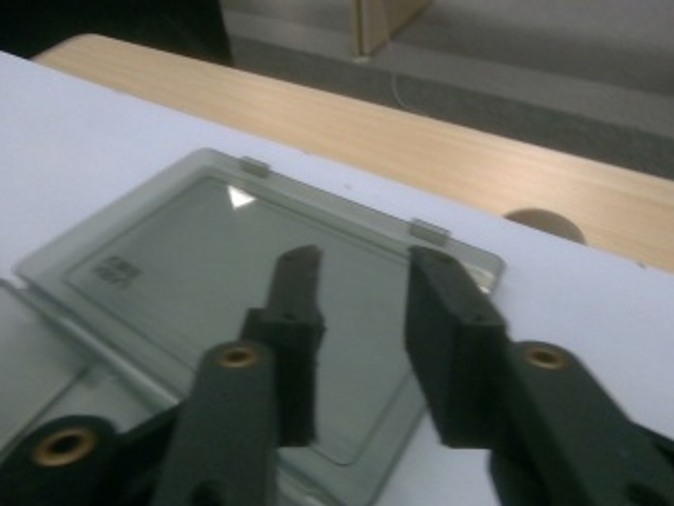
Query: How far does the camera sit from the spot at pixel (569, 112)?
Result: Looking through the camera, the spot at pixel (569, 112) is about 1.424 meters away.
Query: does the spot at pixel (388, 98) sit closer to the lens than the lid at (224, 279) does
Yes or no?
Result: No.
Query: Depth to the spot at pixel (649, 294), please.
Result: Seen from the camera, the spot at pixel (649, 294) lies at a depth of 0.216 meters.
Query: Could you estimate how far the spot at pixel (647, 133) is from the camera?
Result: By my estimate, the spot at pixel (647, 133) is 1.328 meters from the camera.
Query: Any idea how far the spot at pixel (127, 125) is from the lid at (224, 279)?
Result: As the crow flies, the spot at pixel (127, 125) to the lid at (224, 279) is 0.187 meters.
Query: Is the spot at pixel (660, 464) or is the spot at pixel (15, 140) the farther one from the camera?
Result: Looking at the spot at pixel (660, 464) and the spot at pixel (15, 140), the one further back is the spot at pixel (15, 140).
Query: The spot at pixel (127, 125) is less than 0.6 meters from camera, true? Yes or no?
Result: Yes.
